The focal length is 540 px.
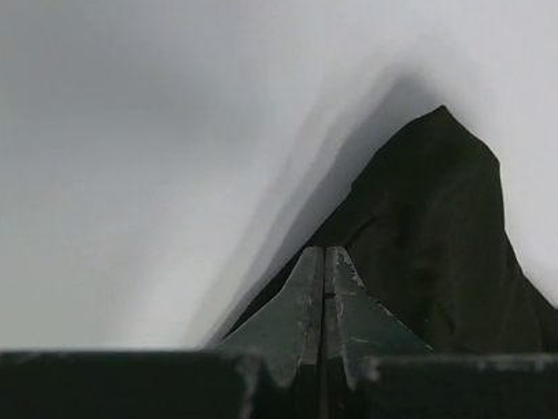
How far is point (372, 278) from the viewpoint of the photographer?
187 mm

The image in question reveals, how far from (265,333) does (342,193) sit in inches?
4.41

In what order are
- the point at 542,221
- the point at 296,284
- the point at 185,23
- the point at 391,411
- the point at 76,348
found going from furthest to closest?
1. the point at 542,221
2. the point at 76,348
3. the point at 185,23
4. the point at 296,284
5. the point at 391,411

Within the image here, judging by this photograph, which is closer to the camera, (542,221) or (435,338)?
(435,338)

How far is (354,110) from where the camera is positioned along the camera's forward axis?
18.4 cm

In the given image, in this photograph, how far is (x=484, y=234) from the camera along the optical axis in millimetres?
197

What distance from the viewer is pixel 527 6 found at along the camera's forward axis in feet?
0.625

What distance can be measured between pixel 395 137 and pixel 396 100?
1.7cm

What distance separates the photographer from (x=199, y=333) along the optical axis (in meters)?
0.197

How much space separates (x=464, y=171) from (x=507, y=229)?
0.064 metres

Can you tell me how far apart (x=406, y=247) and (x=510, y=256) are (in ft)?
0.200

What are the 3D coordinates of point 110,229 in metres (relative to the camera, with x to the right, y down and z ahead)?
(-0.052, 0.006, 0.173)

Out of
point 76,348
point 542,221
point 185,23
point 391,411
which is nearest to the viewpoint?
point 391,411

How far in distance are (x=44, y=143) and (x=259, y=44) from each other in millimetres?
69

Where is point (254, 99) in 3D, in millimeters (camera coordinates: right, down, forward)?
(-8, -35, 172)

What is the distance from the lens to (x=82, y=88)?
0.510 ft

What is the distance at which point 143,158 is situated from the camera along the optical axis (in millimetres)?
168

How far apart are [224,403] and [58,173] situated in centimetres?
14.4

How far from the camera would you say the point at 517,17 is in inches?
7.51

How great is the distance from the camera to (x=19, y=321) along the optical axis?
0.175m

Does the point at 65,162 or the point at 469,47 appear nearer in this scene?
the point at 65,162

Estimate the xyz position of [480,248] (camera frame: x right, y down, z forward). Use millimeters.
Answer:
(77, 15, 198)

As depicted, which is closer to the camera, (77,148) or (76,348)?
(77,148)
